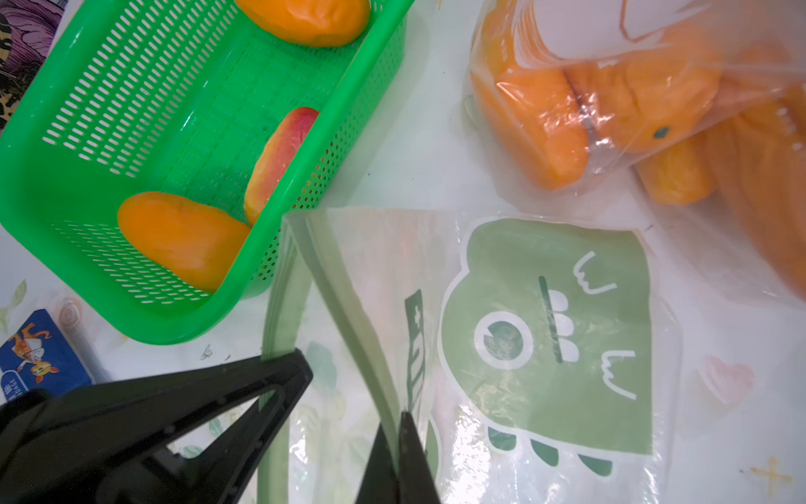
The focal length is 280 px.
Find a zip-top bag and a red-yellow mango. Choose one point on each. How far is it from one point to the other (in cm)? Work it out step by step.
Zip-top bag: pixel (544, 331), depth ≈ 22.9 cm
Red-yellow mango: pixel (279, 156), depth ≈ 24.6 cm
Gap in the image plane ≈ 26.1 cm
Depth gap = 24.6 - 22.9 = 1.7 cm
Distance = √(gap in the image plane² + depth gap²) = √(26.1² + 1.7²) = 26.2 cm
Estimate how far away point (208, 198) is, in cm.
30.0
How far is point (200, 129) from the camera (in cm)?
31.4
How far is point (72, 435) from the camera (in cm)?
7.5
